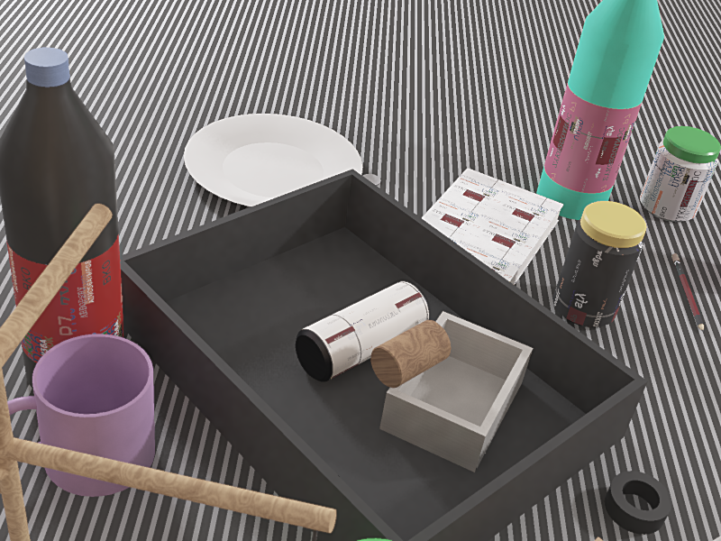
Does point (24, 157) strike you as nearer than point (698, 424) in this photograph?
Yes

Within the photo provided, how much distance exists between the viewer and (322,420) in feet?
2.771

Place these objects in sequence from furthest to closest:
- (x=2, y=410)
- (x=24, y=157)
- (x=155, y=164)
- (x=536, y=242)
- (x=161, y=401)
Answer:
(x=155, y=164) → (x=536, y=242) → (x=161, y=401) → (x=24, y=157) → (x=2, y=410)

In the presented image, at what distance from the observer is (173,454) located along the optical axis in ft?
2.619

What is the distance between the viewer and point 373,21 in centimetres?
154.6

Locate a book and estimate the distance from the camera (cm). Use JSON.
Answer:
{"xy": [495, 221], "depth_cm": 108.7}

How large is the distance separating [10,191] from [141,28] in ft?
2.589

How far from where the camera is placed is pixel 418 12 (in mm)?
1597

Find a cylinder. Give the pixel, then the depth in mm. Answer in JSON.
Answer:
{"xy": [410, 353], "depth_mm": 808}

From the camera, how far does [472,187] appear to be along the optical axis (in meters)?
1.139

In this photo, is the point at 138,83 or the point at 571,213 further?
the point at 138,83

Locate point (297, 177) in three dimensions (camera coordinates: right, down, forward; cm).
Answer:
(-7.7, -11.4, 114.8)

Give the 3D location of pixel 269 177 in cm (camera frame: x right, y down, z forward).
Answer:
(-11.0, -11.3, 114.1)

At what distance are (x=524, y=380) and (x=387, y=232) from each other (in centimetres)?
22.5

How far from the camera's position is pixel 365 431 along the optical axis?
84.1 centimetres

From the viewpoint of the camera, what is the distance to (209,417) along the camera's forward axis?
2.721ft

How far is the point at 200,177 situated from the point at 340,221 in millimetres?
175

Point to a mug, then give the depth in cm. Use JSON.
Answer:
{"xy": [94, 389], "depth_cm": 80.1}

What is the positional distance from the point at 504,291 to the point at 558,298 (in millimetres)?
108

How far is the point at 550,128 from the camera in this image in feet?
4.365
